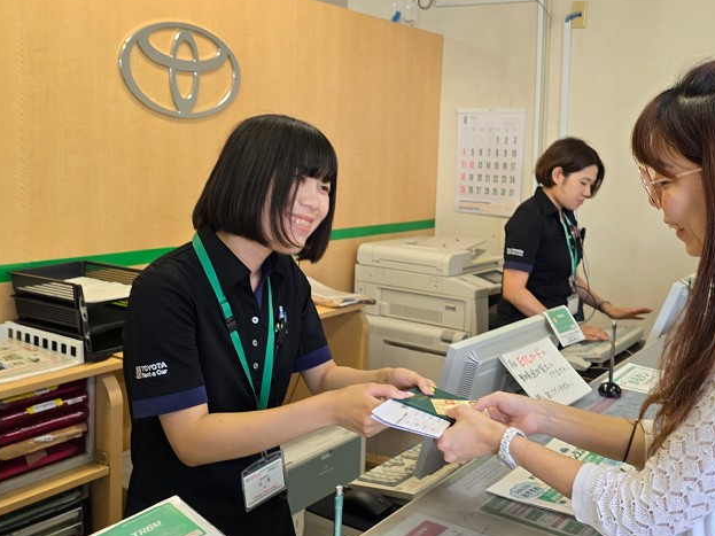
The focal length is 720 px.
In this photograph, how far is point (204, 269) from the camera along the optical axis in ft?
4.58

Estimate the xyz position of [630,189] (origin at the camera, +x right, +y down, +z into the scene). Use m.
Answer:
(1.48, -0.42, 3.80)

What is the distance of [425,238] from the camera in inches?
167

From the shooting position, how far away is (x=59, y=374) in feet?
7.57

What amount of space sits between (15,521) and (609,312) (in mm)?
2363

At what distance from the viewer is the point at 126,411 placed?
254 centimetres

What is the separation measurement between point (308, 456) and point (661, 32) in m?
2.73

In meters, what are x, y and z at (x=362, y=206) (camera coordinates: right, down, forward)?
(0.03, -0.35, 4.07)

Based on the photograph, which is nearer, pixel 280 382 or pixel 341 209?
pixel 280 382

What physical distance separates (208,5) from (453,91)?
5.88 ft

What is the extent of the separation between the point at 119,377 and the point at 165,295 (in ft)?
4.37

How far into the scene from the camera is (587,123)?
3.89 meters

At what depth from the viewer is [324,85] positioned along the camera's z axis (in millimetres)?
3723

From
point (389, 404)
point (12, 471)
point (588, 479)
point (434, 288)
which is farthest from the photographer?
point (434, 288)

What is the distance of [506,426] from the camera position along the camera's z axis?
1275 mm

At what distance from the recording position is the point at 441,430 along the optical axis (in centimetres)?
126

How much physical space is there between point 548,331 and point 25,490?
1628 mm

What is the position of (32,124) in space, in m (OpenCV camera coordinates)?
(-1.13, -0.51, 2.62)

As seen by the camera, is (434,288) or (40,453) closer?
(40,453)

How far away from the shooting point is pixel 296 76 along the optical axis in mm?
3568

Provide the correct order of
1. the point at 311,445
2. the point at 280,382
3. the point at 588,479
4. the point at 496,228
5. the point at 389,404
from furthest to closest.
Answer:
the point at 496,228
the point at 311,445
the point at 280,382
the point at 389,404
the point at 588,479

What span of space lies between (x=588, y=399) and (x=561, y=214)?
1027 mm

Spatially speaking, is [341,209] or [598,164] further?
[341,209]
